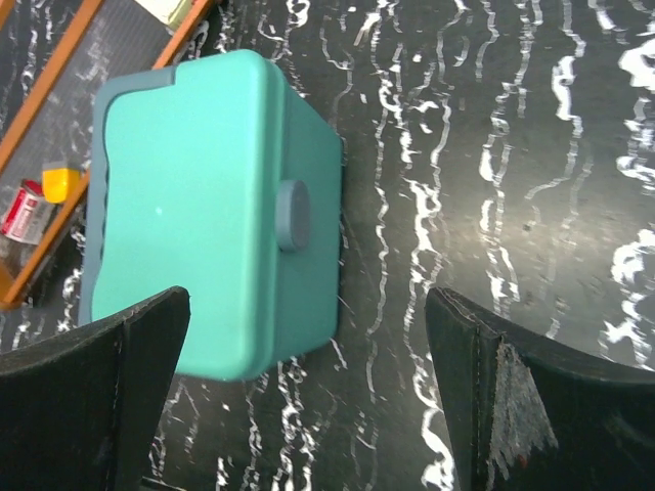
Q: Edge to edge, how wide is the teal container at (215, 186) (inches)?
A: 7.8 inches
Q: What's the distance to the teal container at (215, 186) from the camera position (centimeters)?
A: 25.2 centimeters
